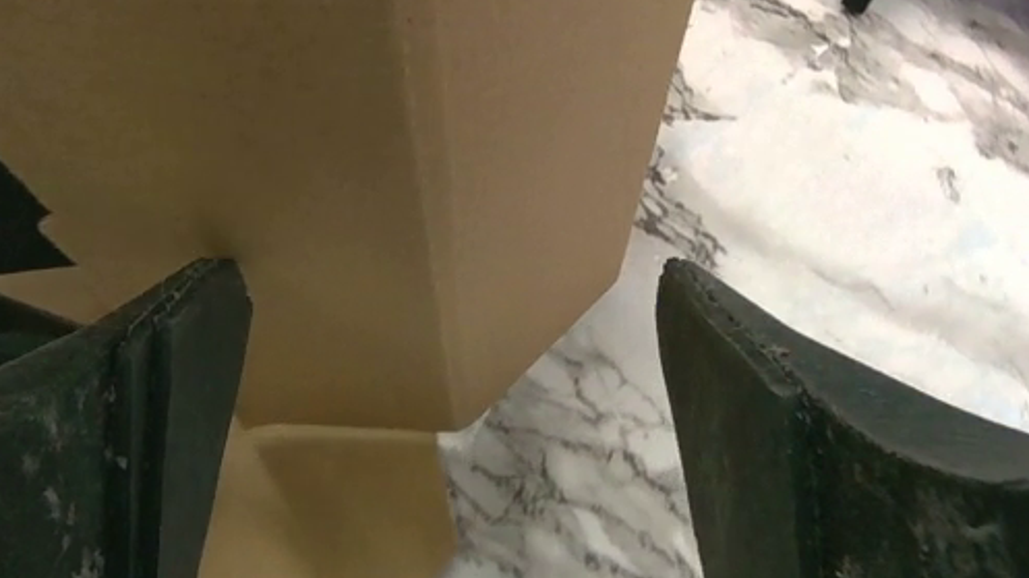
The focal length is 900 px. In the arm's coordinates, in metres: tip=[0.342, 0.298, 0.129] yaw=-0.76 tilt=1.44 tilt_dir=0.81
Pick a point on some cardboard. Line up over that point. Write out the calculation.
Cardboard: at (295, 19)
Spot straight below the gripper: (447, 278)
Offset right in the image ≈ -0.014 m
Offset up in the image ≈ 0.003 m
Image right, in the arm's axes = (cos(yaw), sin(yaw)) = (cos(-0.76), sin(-0.76)) = (0.725, -0.689)
Image up, in the arm's axes = (-sin(yaw), cos(yaw)) = (0.689, 0.725)
Move = offset right · image right + offset up · image up = -0.014 · (0.725, -0.689) + 0.003 · (0.689, 0.725) = (-0.008, 0.012) m
Goal = tip + move = (0.342, 0.298) + (-0.008, 0.012) = (0.334, 0.310) m
Length of the move = √((-0.008)² + 0.012²) = 0.014 m
Lined up before moving (within 0.02 m)? 0.014 < 0.02, so yes
